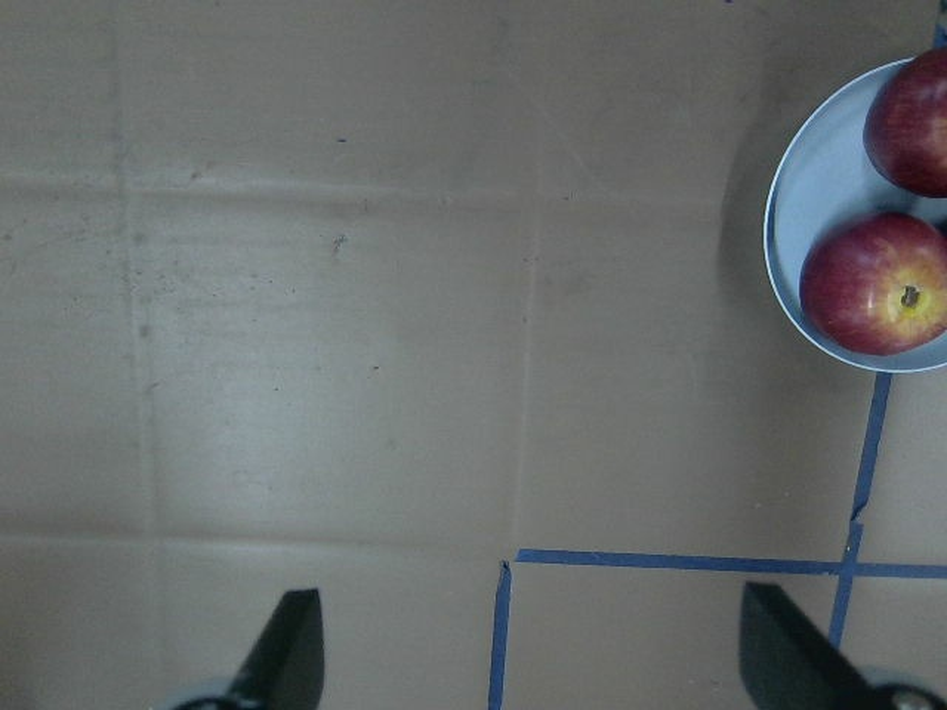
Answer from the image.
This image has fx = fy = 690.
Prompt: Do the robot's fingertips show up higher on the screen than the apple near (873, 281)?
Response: No.

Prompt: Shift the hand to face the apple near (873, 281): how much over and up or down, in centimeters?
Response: Adjust 19.4 cm to the right and 7.6 cm up.

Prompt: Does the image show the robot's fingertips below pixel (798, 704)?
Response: No.

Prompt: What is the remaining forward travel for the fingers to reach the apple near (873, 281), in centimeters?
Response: 21.0 cm ahead.

